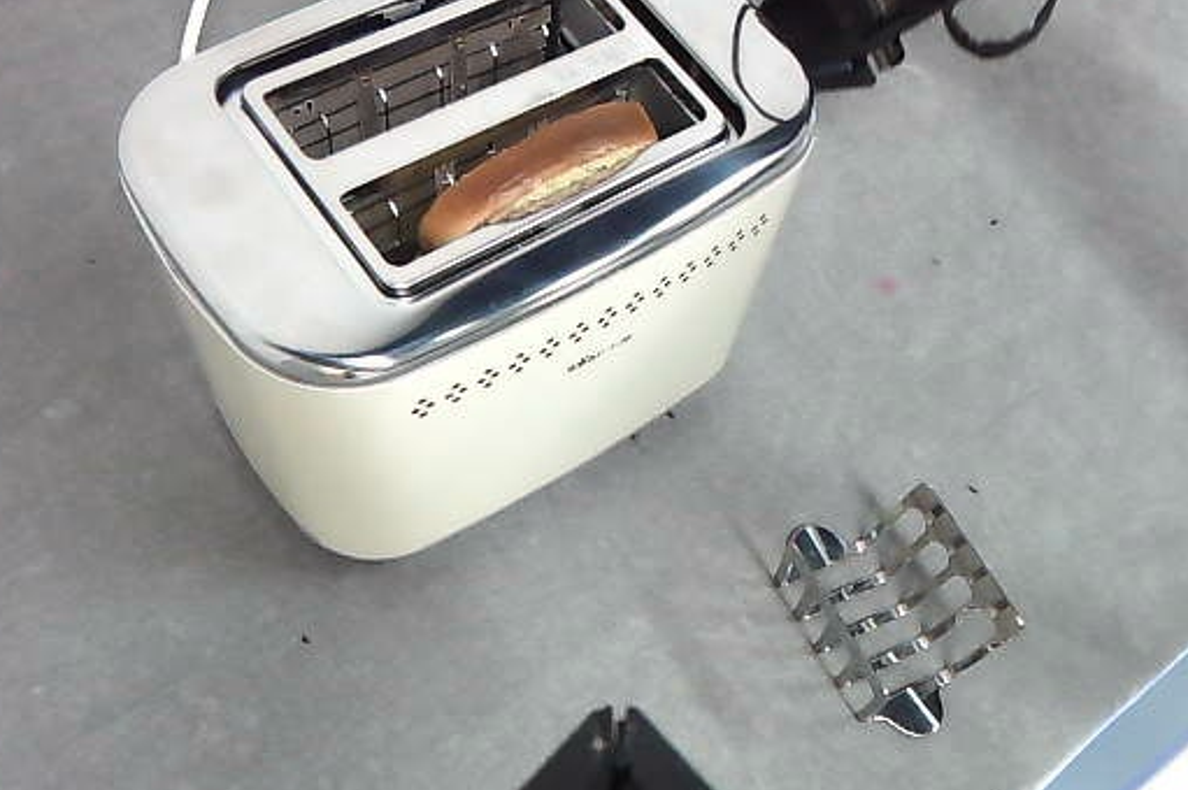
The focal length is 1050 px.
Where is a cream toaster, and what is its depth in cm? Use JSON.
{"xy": [461, 321], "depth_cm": 35.1}
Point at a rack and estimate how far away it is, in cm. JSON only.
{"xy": [893, 607], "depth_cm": 52.6}
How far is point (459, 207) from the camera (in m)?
0.357
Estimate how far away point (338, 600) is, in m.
0.494
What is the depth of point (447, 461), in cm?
42.0
